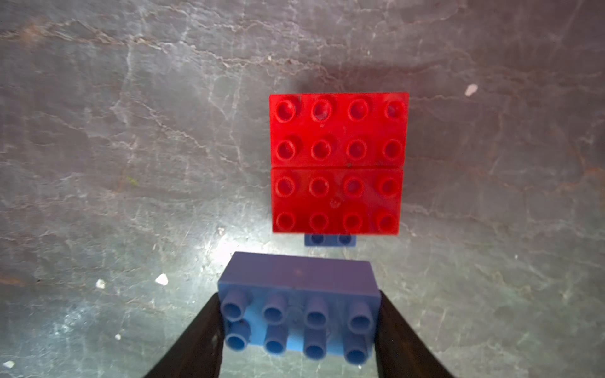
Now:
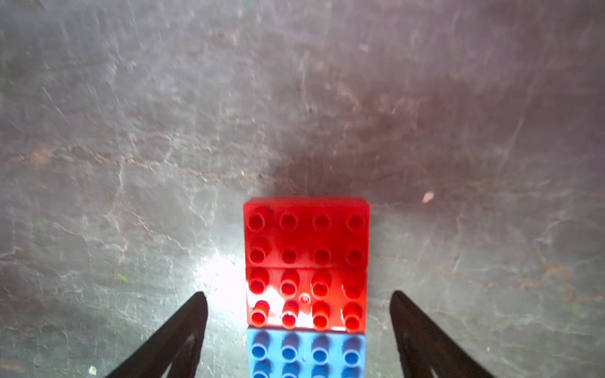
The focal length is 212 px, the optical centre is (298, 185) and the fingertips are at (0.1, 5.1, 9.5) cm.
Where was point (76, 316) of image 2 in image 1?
[80, 224]
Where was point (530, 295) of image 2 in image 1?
[565, 199]
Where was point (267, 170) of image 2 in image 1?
[297, 55]
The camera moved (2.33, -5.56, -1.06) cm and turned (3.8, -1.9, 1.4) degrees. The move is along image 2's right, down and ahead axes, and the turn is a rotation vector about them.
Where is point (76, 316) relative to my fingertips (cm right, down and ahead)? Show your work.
Same point in image 1: (80, 224)
Lens distortion: small, but non-square pixels can throw off triangulation
Depth ≈ 16.5 cm
Right of the camera ≈ -17.4 cm
Down from the camera ≈ 9.6 cm
Offset = (right, down, depth) - fingertips = (-17.4, 9.6, 16.5) - (0.1, 5.1, 9.5) = (-17.5, 4.5, 7.0) cm
Between the fingers? no
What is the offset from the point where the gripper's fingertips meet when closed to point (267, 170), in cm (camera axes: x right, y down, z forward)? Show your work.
Same point in image 1: (297, 55)
Lens distortion: small
Without the rotation = (297, 55) rotated by (-3.8, 1.9, -1.4) degrees = (301, 74)
Disparity in y = 74 - 170 = -96 px
Pixels from centre = 74 - 185 = -111 px
Depth = (focal length * move down - pixels from centre * move ahead) / disparity = (212 * (-5.56) - (-111) * (-1.06)) / (-96) = (-1178.72 - 117.66) / (-96) = -1296.38 / (-96) = 13.5 cm
Right of the camera = (x - centre x) * depth / focal length = (267 - 298) * 13.5 / 212 = -2.0 cm
Down from the camera = (y - centre y) * depth / focal length = (170 - 185) * 13.5 / 212 = -1.0 cm
Offset = (right, down, depth) - fingertips = (-2.0, -1.0, 13.5) - (0.1, 5.1, 9.5) = (-2.1, -6.1, 4.0) cm
Between the fingers? no
